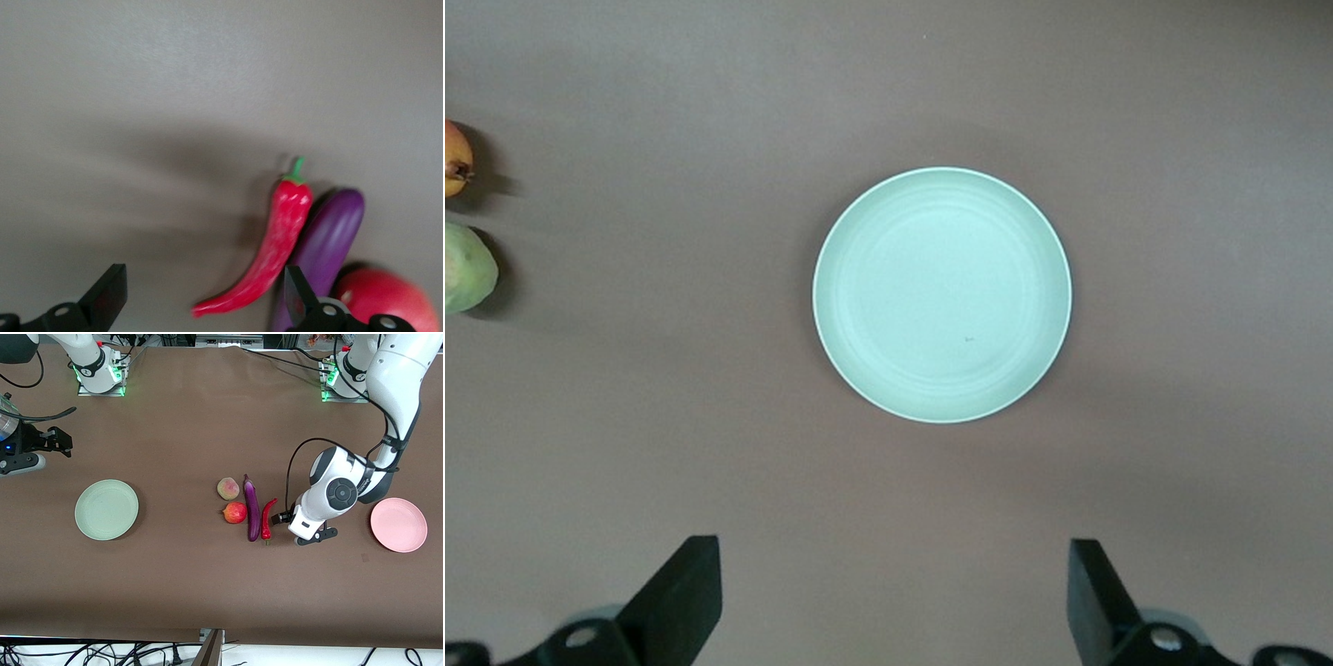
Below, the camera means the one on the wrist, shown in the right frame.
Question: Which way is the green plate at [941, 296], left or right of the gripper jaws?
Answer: Right.

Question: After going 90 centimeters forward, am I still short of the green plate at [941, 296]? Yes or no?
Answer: No.

